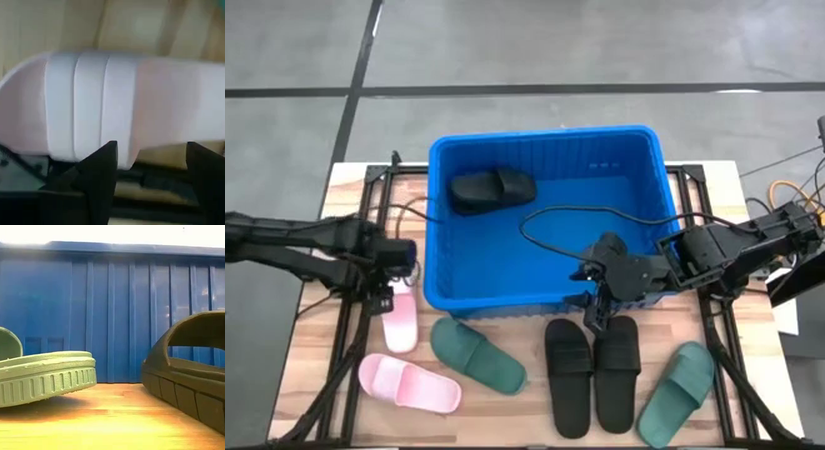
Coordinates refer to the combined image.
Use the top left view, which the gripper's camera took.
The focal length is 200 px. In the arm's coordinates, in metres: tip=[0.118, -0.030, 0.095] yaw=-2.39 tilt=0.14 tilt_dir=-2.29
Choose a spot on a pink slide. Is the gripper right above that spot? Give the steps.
Pink slide: at (127, 103)
Going straight down, the gripper lands at: (139, 119)
Gap right in the picture ~ -0.009 m
Gap up in the picture ~ 0.014 m
Picture right, in the arm's axes = (cos(yaw), sin(yaw)) = (cos(-2.39), sin(-2.39)) = (-0.731, -0.683)
Picture up, in the arm's axes = (-sin(yaw), cos(yaw)) = (0.683, -0.731)
Move = gap right * picture right + gap up * picture up = -0.009 * (-0.731, -0.683) + 0.014 * (0.683, -0.731) = (0.016, -0.004) m
New position = tip + move = (0.118, -0.030) + (0.016, -0.004) = (0.134, -0.034) m
Length of the move = sqrt(0.016**2 + (-0.004)**2) = 0.016 m
Lined up (within 0.02 m)? 0.016 < 0.02, so yes
